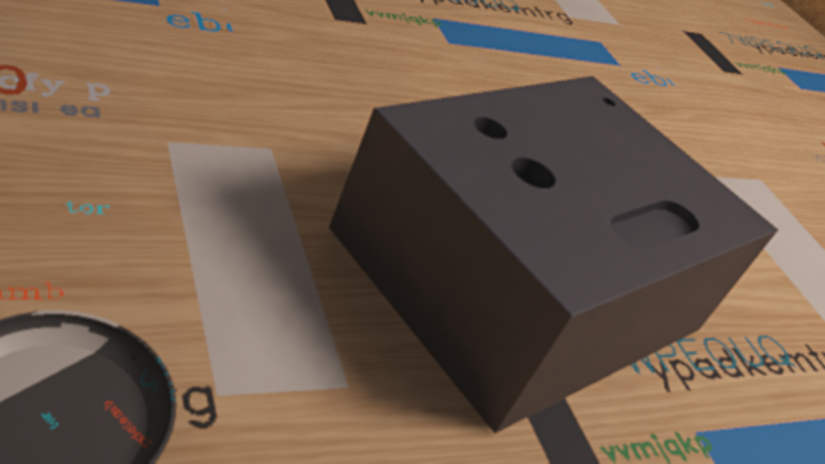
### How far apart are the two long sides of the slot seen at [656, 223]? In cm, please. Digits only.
1.9

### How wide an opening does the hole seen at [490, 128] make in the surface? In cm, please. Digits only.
1.5

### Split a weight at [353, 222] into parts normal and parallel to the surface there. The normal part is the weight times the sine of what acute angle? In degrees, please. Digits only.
0

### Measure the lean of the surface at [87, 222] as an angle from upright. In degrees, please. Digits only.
90

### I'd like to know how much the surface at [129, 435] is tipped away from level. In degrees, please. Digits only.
0

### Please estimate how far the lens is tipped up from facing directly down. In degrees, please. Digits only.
52

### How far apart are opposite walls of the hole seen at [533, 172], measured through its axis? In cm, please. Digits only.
1.9

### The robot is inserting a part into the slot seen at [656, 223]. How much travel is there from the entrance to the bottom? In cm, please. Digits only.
0.5

